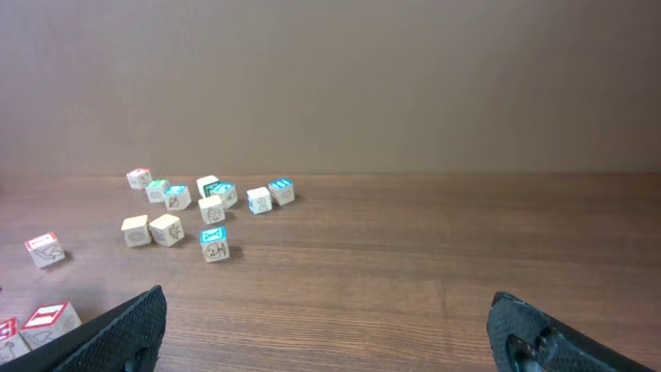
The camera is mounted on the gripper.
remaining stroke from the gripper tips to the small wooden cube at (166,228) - 31 centimetres
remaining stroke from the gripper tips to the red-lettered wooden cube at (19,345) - 14 centimetres
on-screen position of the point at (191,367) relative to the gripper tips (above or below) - below
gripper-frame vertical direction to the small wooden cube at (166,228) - down
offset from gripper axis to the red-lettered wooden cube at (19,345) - left: 28 centimetres; down: 18 centimetres
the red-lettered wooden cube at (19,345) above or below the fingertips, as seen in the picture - below
